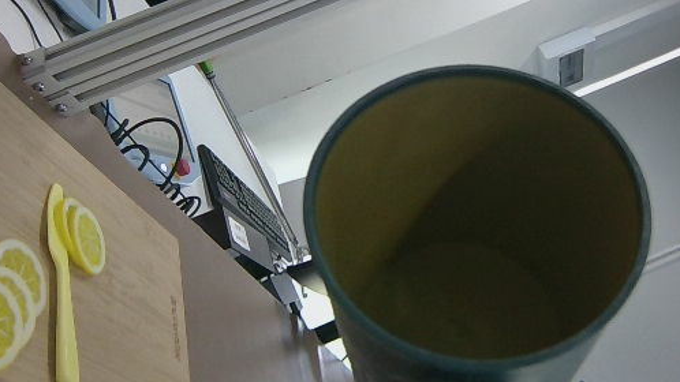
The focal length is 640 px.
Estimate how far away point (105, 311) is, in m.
0.54
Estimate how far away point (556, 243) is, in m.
0.19
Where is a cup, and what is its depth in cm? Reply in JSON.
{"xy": [478, 203], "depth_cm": 20.5}
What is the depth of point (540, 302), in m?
0.20
